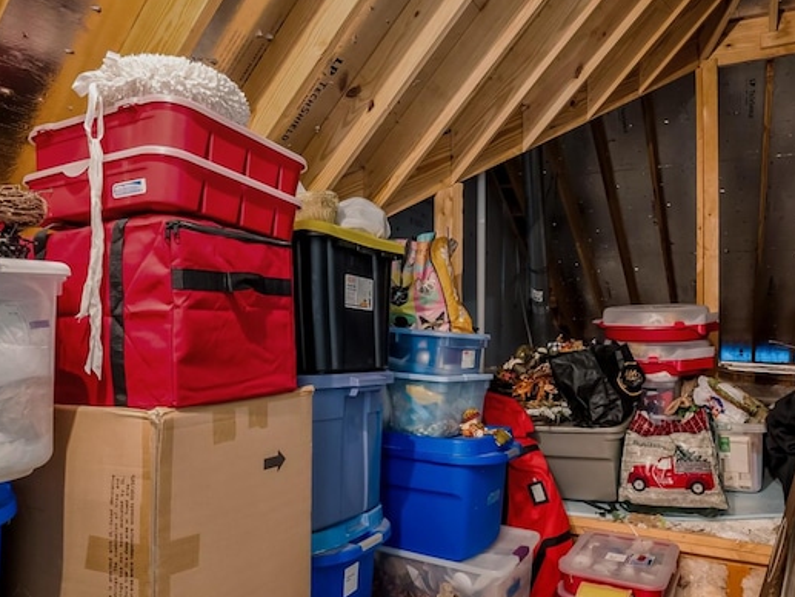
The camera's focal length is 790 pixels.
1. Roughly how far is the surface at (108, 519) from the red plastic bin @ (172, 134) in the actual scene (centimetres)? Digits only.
64
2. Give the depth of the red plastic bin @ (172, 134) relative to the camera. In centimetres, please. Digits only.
135
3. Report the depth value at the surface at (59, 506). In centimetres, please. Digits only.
130
